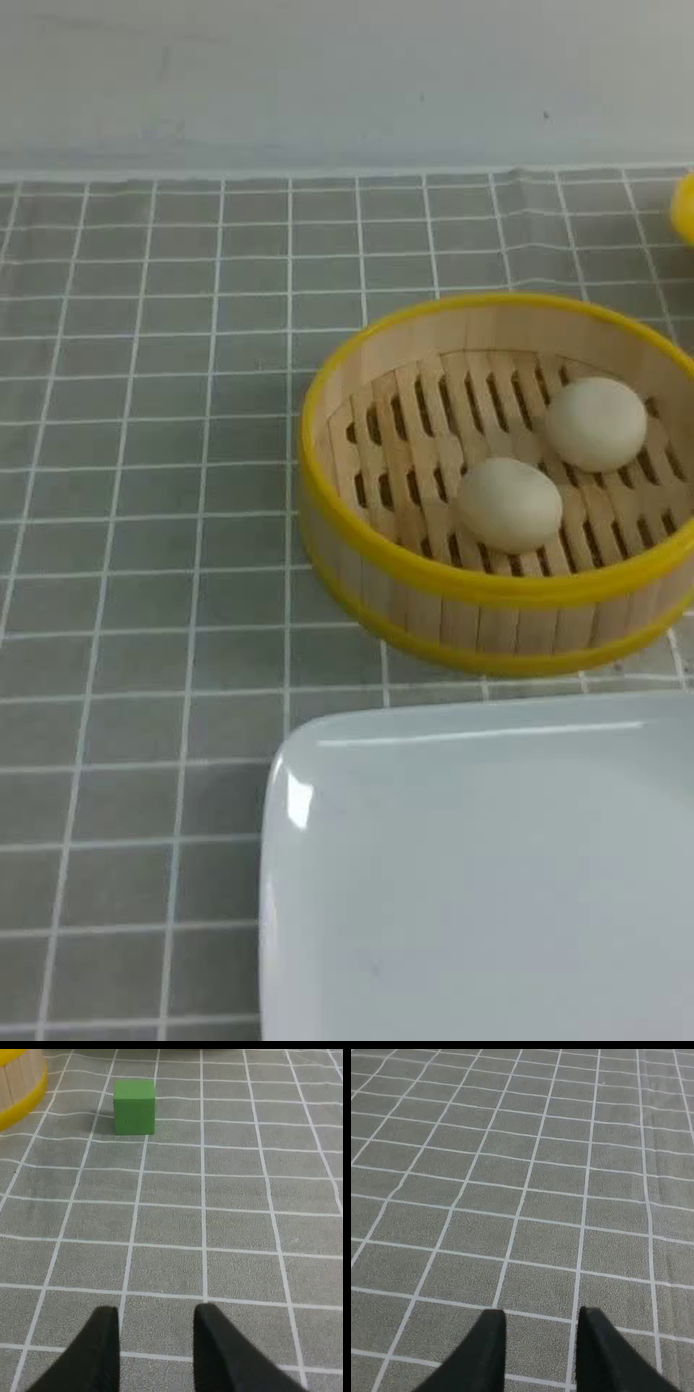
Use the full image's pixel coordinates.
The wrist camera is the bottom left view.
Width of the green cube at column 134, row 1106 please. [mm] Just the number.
33
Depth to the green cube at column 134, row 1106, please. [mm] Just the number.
353
